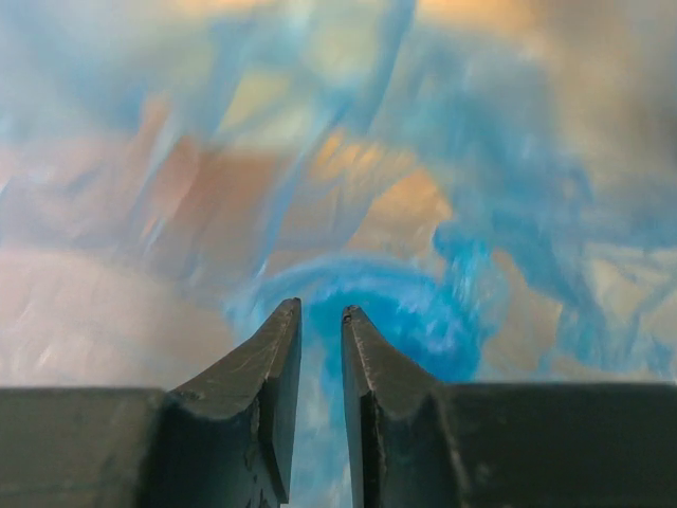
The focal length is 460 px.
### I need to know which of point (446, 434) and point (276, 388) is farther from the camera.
point (276, 388)

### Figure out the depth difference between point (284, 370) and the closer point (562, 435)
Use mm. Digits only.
65

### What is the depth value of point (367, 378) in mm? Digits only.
86

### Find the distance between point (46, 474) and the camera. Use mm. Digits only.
30

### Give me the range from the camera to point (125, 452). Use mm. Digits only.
32

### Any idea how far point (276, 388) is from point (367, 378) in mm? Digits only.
18

